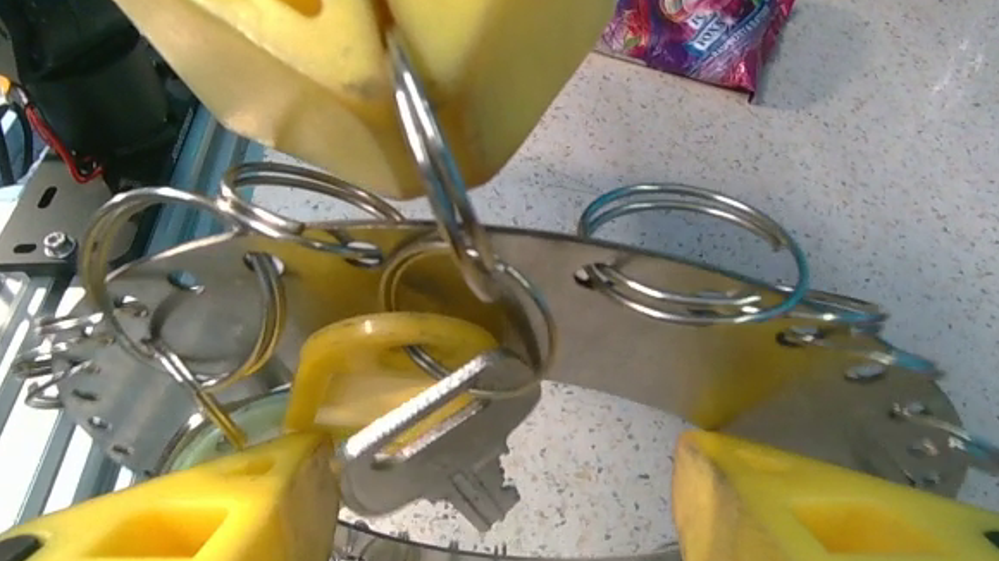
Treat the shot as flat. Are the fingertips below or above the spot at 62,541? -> above
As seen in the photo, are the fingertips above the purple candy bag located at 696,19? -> no
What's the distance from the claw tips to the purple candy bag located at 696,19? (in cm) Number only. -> 41.5
